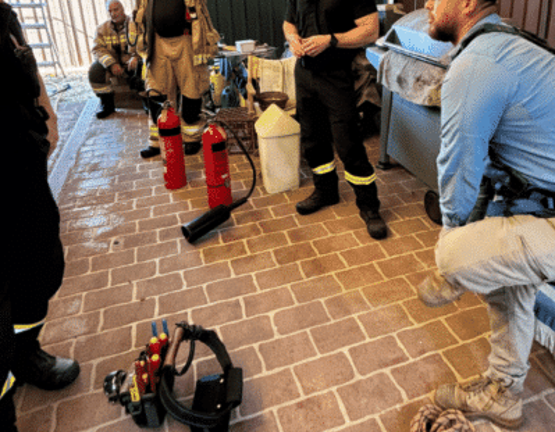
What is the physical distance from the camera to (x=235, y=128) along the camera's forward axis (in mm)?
5682

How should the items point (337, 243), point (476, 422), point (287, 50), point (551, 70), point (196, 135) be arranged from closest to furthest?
point (551, 70) → point (476, 422) → point (337, 243) → point (196, 135) → point (287, 50)

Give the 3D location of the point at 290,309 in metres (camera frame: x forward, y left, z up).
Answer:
(3.15, -0.09, -0.61)

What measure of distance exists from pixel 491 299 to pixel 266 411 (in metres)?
1.25

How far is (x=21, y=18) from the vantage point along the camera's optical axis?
32.0ft

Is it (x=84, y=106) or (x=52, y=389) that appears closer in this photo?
(x=52, y=389)

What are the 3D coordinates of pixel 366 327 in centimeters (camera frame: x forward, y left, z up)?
(294, -56, -70)

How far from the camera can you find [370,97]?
5803 mm

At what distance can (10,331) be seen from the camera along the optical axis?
2.03 meters

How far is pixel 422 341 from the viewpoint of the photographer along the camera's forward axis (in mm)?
2793

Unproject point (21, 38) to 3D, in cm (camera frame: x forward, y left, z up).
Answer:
(229, 118, 83)

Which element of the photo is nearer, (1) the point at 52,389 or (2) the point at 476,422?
(2) the point at 476,422

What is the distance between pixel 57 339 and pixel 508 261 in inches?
103

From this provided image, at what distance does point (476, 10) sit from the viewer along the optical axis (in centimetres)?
189

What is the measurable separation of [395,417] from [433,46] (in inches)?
117

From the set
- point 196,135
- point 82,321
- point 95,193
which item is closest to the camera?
point 82,321

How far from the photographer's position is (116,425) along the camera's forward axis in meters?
2.44

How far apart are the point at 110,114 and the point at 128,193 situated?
311cm

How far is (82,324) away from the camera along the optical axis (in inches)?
124

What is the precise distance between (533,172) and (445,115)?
0.42m

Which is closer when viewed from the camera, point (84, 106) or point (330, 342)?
point (330, 342)

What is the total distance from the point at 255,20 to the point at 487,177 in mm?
7373

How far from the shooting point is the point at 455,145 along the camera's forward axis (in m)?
1.78
